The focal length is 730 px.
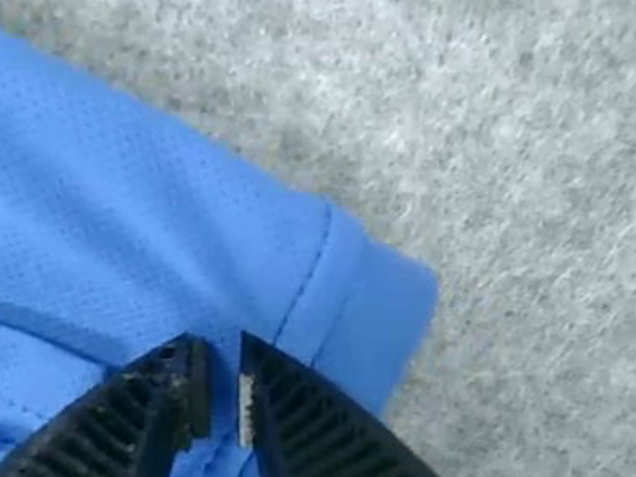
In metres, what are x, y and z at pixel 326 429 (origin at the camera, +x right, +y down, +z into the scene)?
(0.001, 0.028, 0.104)

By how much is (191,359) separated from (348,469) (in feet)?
0.114

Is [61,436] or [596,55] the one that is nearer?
[61,436]

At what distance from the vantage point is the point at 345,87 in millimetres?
122

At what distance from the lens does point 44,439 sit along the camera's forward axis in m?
0.097

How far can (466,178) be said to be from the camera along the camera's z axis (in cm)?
12.9

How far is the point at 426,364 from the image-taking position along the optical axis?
13.6cm

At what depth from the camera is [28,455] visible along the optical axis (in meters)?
0.094

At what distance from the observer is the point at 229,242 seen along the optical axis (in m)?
0.117

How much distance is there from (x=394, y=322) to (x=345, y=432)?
0.089ft

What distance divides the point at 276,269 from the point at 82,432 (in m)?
0.040

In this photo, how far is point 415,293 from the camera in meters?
0.126

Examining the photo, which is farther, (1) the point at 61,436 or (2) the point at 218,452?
(2) the point at 218,452

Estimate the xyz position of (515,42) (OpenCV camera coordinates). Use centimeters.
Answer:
(3.2, -3.2, 12.4)

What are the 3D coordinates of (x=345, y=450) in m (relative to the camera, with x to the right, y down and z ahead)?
(0.004, 0.029, 0.100)

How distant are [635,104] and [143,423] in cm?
9.7

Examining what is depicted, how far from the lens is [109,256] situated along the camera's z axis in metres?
0.115

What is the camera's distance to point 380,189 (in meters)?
0.127

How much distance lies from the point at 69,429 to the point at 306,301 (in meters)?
0.042

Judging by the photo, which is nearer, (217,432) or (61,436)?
(61,436)

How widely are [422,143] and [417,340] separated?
34mm
